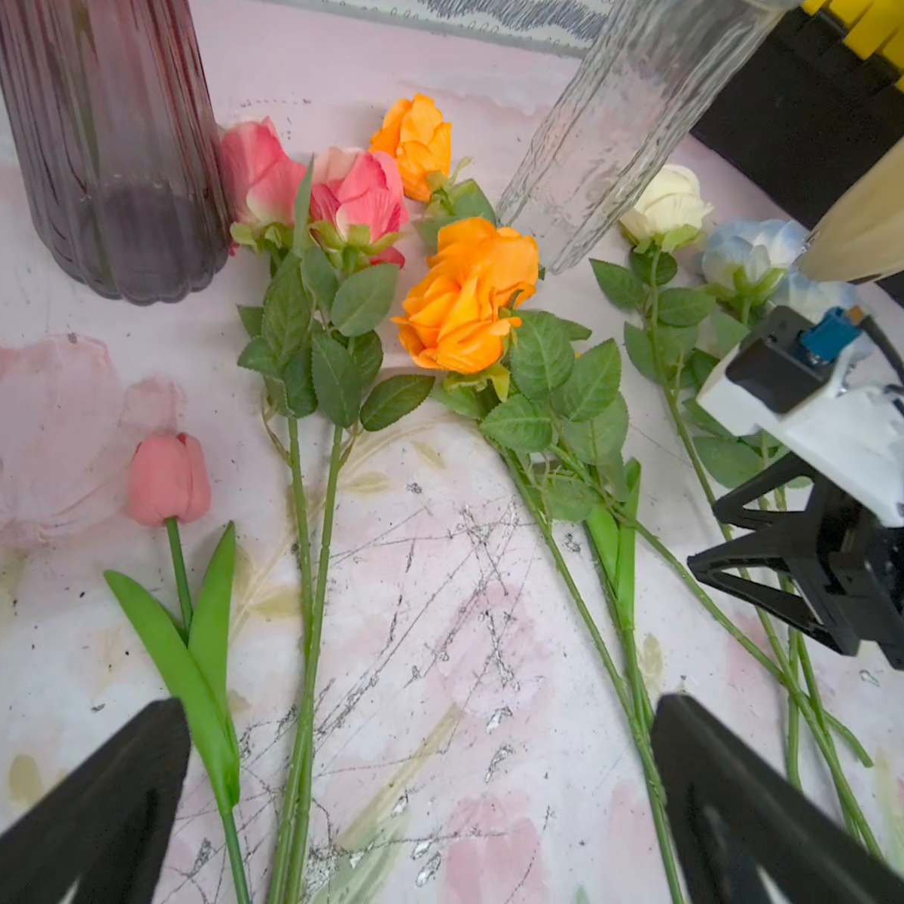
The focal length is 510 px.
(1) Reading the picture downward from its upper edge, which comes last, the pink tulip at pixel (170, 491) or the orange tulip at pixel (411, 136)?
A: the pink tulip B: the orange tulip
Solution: A
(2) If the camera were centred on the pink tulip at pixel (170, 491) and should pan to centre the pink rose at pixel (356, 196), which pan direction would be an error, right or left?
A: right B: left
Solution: B
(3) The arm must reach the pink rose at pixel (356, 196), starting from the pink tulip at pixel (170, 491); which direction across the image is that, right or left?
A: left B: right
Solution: B
